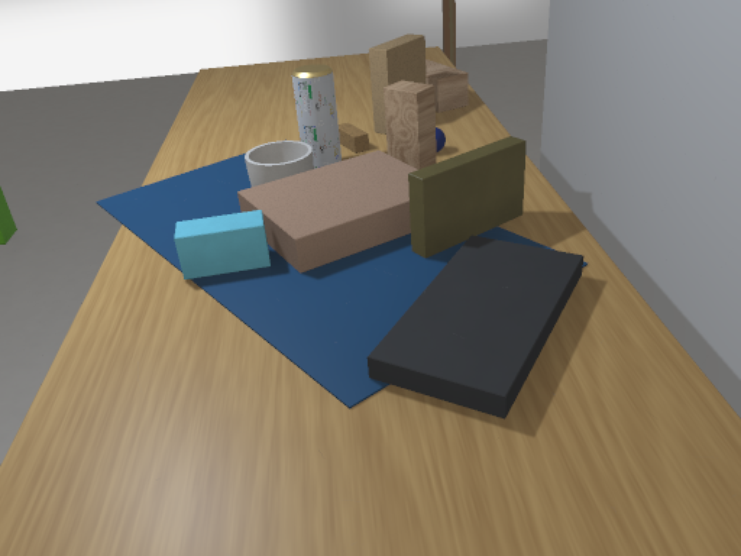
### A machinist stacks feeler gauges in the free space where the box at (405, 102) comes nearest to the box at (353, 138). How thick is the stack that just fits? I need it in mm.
about 96 mm

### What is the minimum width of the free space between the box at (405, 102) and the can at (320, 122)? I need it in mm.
about 78 mm

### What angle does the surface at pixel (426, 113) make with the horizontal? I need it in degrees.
about 90°

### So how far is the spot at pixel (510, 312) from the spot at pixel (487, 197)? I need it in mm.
about 189 mm

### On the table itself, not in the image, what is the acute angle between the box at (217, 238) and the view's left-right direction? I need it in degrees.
about 11°

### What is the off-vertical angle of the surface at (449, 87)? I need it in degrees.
about 0°

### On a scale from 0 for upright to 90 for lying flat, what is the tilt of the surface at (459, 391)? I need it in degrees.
about 1°

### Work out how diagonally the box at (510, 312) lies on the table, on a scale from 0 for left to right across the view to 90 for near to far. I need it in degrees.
about 61°

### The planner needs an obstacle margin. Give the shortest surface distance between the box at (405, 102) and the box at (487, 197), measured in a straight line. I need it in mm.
about 125 mm

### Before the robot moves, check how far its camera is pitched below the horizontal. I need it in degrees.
about 31°

